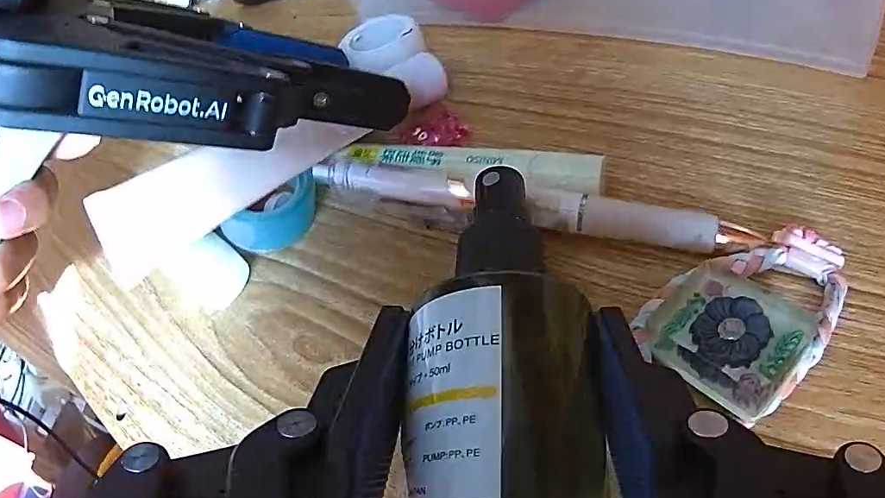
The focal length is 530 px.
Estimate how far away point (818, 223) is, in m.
0.141
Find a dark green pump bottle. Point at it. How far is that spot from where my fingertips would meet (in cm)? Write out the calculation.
Where the fingertips would meet: at (500, 339), depth ~ 12.9 cm
Dark green pump bottle: at (504, 447), depth ~ 8.1 cm
Ahead = object depth - fingertip depth = 8.1 - 12.9 = -4.8 cm
Right of the fingertips ~ 0.0 cm
Down from the fingertips ~ 0.6 cm
Total distance = sqrt(ahead**2 + right**2 + down**2) = sqrt((-4.8)**2 + 0.0**2 + 0.6**2) = 4.8 cm
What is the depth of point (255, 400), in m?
0.144
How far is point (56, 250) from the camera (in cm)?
22.6
